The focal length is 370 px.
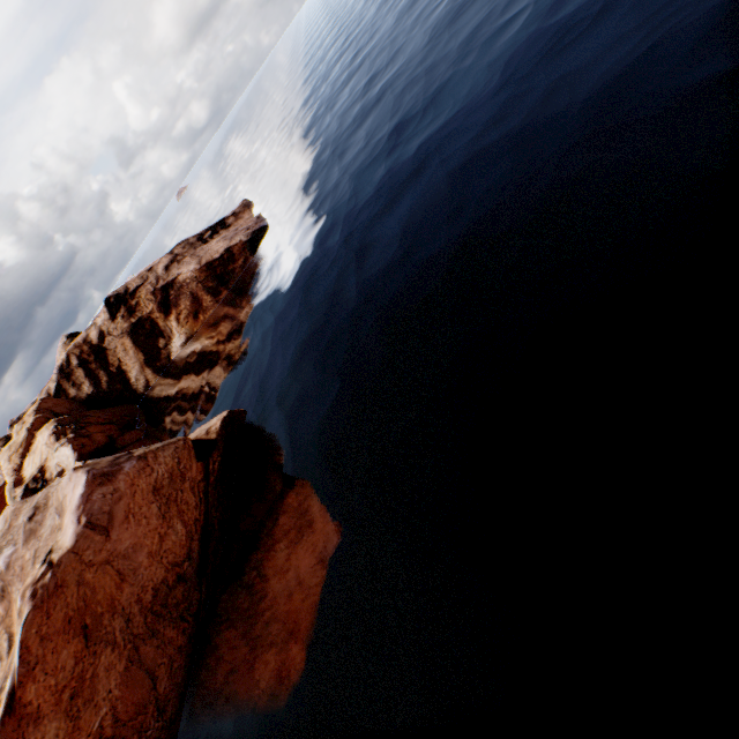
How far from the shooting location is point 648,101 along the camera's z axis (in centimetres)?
1417

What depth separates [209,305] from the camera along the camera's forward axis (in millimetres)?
45594

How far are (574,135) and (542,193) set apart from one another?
3.05m

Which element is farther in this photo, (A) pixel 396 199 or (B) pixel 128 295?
(B) pixel 128 295

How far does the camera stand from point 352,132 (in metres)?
39.7

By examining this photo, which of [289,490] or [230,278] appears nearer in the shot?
[289,490]

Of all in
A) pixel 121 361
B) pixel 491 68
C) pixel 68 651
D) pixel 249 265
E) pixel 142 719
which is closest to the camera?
pixel 68 651

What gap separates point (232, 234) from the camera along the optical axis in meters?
47.3

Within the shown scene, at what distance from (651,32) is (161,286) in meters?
48.3

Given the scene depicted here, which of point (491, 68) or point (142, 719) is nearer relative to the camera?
point (142, 719)

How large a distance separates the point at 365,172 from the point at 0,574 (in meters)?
36.1

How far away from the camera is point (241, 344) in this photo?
108ft

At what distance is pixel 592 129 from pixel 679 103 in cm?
292

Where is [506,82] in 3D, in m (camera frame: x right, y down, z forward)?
(8.20, -17.19, 22.14)

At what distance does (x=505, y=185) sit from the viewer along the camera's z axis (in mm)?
17797

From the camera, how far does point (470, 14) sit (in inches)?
1243

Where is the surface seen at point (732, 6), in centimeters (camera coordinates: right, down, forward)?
(1327, -1327, 1350)

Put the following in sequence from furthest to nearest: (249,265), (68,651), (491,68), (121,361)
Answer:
(121,361), (249,265), (491,68), (68,651)

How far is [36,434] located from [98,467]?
37.4 meters

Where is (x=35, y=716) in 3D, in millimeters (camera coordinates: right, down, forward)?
(-11690, 12134, 12922)

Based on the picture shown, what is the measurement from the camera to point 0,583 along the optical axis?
20141 mm

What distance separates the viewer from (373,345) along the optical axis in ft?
62.8

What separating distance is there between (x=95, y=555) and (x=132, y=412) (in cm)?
3812
